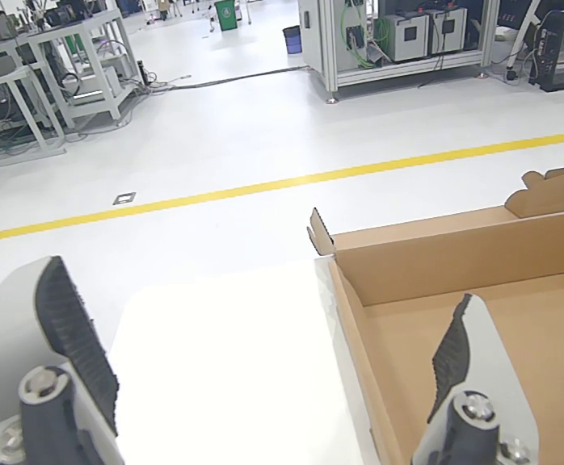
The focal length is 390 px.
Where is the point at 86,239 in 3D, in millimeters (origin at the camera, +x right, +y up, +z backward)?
(-1038, -32, -2001)

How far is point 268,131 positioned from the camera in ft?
9.129

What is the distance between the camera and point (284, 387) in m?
0.347

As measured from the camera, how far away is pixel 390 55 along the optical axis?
10.073 feet

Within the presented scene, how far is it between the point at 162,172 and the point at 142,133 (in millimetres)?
837

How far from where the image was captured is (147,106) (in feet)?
12.305

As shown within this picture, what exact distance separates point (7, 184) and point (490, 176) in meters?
3.210

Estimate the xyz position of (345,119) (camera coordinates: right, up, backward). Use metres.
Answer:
(0.428, 0.765, -2.748)

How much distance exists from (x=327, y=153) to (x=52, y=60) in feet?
8.899

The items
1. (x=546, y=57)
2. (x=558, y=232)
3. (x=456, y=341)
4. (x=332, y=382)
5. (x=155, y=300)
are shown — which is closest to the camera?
(x=456, y=341)

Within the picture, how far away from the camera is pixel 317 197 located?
199.6cm

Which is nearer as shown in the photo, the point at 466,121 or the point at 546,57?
the point at 466,121

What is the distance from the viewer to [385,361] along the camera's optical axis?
34.5 centimetres

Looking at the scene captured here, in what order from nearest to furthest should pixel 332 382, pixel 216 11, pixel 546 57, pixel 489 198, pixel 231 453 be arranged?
pixel 231 453 → pixel 332 382 → pixel 489 198 → pixel 546 57 → pixel 216 11

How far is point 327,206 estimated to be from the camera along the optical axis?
1.912m

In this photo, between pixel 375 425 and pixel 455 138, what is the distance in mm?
2353

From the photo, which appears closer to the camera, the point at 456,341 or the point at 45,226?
the point at 456,341

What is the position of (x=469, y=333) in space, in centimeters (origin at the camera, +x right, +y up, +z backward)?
(4.8, -2.6, -9.8)

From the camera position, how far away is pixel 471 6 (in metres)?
3.135

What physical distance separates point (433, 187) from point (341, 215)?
1.549 ft

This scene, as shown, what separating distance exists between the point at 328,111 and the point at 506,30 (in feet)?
5.314

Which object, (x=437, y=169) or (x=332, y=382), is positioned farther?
(x=437, y=169)

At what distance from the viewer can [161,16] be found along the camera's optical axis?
20.823ft
